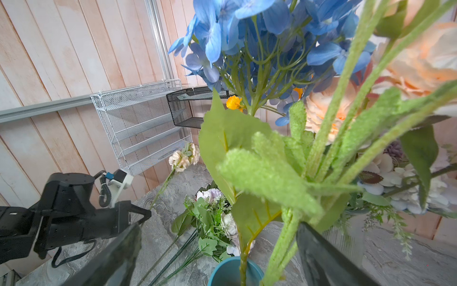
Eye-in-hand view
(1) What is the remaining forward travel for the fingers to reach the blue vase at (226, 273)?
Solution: Still 4.9 cm.
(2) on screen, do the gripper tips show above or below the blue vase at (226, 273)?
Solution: The gripper tips appear above the blue vase at (226, 273) in the shot.
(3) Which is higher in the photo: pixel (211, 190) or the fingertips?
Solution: Pixel (211, 190) is higher in the photo.
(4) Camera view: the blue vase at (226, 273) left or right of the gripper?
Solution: The answer is right.
